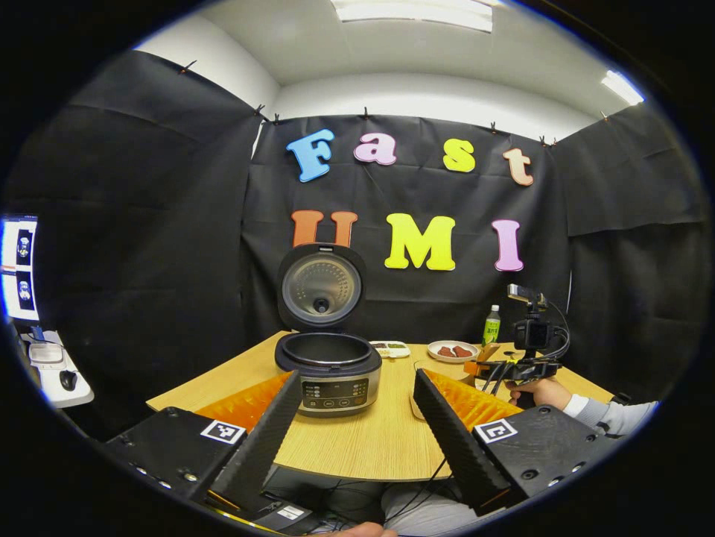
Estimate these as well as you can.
Q: what is distance of the rice cooker seen at (328, 371) to the camera
(A) 55.0 cm (B) 25.8 cm (C) 37.7 cm
A: (C) 37.7 cm
Q: Kindly provide the distance between the rice cooker seen at (328, 371) and the point at (445, 107).
(A) 165.3 cm (B) 110.0 cm (C) 73.2 cm
A: (A) 165.3 cm
Q: Identify the one closer to the camera: the point at (435, 393) or the point at (430, 153).
(A) the point at (435, 393) (B) the point at (430, 153)
A: (A) the point at (435, 393)
Q: Report the depth value at the point at (441, 217).
(A) 103.5 cm (B) 179.3 cm
A: (A) 103.5 cm
